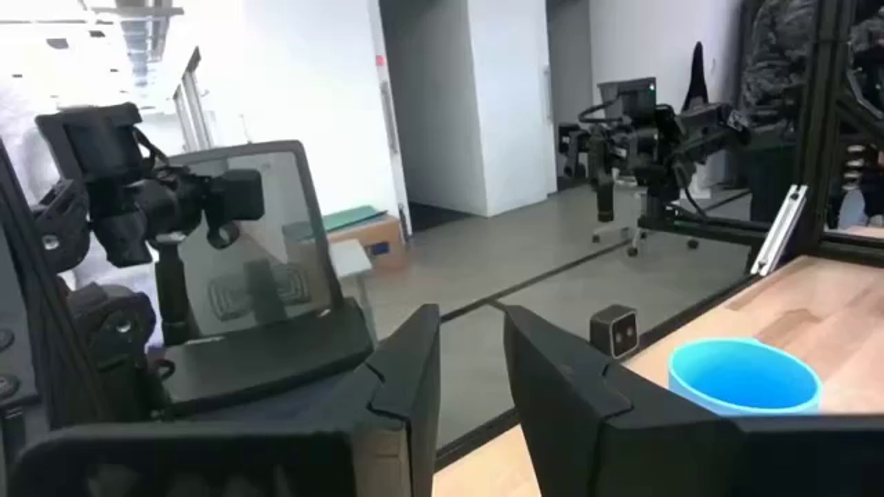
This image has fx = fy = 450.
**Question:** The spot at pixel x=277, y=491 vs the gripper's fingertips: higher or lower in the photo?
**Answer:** lower

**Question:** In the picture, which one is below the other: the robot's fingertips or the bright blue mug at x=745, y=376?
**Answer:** the bright blue mug at x=745, y=376

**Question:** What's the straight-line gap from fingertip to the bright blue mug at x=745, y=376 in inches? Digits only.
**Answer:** 12.4

